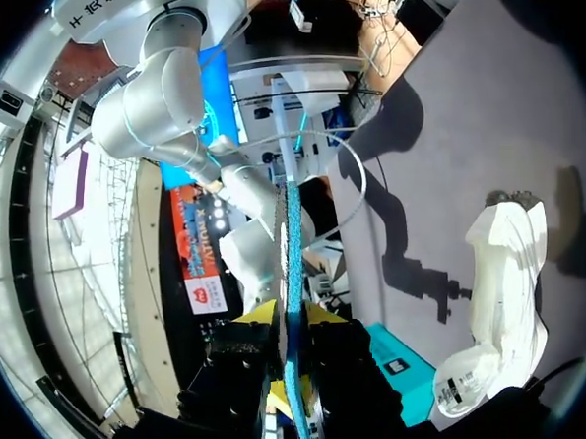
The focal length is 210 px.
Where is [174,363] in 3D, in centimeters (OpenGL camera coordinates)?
(-338.9, -413.7, -419.0)

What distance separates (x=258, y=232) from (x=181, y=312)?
6439 mm

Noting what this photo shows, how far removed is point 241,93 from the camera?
279.8cm

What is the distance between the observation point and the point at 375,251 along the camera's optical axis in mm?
612

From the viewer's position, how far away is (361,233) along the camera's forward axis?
70.2cm

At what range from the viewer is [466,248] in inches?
9.90

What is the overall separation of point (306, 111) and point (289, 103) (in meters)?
0.982

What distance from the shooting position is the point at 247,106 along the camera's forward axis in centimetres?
328.4

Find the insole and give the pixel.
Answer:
[292, 276]

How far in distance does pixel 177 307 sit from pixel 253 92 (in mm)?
5866

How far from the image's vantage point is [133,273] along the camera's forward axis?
4466mm

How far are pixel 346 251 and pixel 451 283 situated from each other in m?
0.621

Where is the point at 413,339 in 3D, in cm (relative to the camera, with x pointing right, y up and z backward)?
(31.9, -31.5, -41.7)

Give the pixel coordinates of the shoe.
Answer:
(505, 276)

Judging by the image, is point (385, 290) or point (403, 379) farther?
point (385, 290)

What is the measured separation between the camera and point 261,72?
142.3cm

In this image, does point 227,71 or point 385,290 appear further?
point 227,71

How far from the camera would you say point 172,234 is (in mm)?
5689

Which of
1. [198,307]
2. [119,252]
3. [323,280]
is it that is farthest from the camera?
[198,307]
